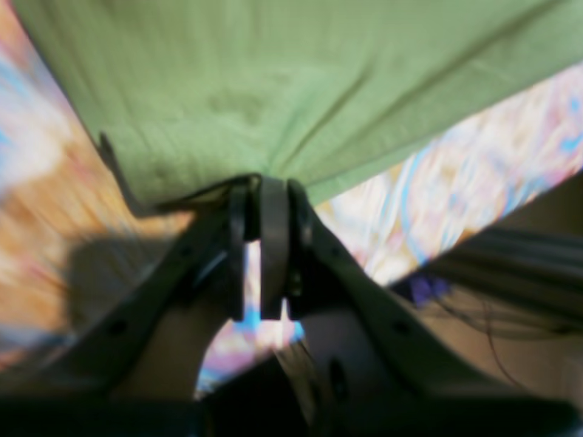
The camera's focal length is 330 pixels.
What is the distance between the camera and the spot at (118, 38)? Use inches. A rough figure will do. Digits only.
5
In this image, which is closer: the spot at (237, 132) or the spot at (223, 291)?
spot at (223, 291)
What's the as-the-crow-flies distance from the spot at (77, 133) to the spot at (197, 306)? Use inches. A rough figure will do. Digits only.
4
Need depth of the spot at (197, 306) from the camera. Use inches. A rough figure will do. Digits only.
3
Based on this photo, what's the distance between the spot at (178, 220) and the spot at (237, 132)? Use inches. A rough figure will do. Digits only.
2
Give the depth of the spot at (178, 220) relative to the camera. Use inches. A rough figure will do. Digits only.
6
